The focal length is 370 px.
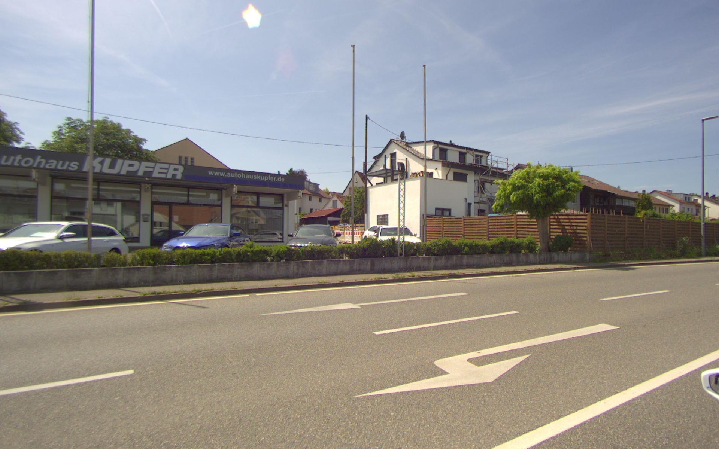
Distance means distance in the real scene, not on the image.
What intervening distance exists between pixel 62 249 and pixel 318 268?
5.93 m

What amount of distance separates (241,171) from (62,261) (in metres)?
11.7

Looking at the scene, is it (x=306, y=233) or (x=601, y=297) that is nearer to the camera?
(x=601, y=297)

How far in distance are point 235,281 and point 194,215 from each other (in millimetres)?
16751

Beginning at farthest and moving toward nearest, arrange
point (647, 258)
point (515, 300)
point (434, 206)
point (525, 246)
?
point (434, 206)
point (647, 258)
point (525, 246)
point (515, 300)

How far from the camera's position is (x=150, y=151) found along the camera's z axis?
129 ft

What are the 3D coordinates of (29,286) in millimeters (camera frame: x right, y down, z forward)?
(-6823, 1166, 7562)

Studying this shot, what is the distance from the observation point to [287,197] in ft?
75.3

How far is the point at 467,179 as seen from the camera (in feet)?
108

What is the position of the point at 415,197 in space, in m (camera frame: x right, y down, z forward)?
(3.85, -2.08, 26.74)

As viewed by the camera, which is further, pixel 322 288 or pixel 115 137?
pixel 115 137

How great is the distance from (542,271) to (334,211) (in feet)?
142

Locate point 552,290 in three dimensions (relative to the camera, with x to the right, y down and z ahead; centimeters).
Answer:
(457, 146, 884)

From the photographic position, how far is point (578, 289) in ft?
29.7

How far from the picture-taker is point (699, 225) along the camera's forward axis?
2365 cm

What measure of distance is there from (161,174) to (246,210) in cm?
859

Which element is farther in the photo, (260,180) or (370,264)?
(260,180)

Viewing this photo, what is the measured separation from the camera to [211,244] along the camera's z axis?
1106 centimetres

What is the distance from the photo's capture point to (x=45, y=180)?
55.4 ft

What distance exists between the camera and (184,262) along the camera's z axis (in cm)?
906

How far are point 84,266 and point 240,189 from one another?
46.0 ft

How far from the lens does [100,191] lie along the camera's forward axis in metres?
18.3

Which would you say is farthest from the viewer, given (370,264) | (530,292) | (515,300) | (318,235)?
(318,235)
